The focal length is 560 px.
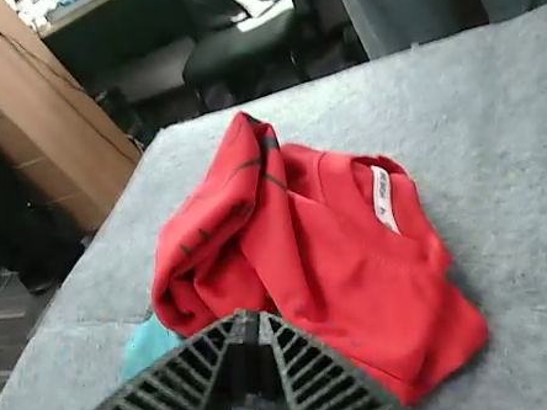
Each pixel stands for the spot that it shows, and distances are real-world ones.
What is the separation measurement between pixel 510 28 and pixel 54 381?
1.515 feet

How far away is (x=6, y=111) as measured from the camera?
180.2cm

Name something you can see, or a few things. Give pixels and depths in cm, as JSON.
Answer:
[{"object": "red shirt", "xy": [317, 259], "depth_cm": 30.5}]

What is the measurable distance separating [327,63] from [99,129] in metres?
0.874

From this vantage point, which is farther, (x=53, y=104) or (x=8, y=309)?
(x=8, y=309)

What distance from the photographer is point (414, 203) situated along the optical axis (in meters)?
0.332

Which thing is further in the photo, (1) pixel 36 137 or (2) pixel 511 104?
(1) pixel 36 137

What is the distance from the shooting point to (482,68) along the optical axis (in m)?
0.437

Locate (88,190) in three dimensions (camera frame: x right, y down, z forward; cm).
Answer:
(-66.1, -5.2, 201.2)

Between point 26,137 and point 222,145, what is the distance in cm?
170.0

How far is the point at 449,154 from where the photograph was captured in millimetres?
390

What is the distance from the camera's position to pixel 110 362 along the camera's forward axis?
0.433 meters

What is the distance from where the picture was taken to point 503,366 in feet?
0.885

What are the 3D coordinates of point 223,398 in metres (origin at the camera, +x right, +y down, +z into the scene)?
(-0.010, 0.038, 0.110)

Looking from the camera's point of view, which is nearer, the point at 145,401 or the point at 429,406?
the point at 145,401

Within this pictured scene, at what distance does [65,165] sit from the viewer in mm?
1954

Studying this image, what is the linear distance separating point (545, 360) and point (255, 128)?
0.209 m

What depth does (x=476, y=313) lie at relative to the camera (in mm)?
282
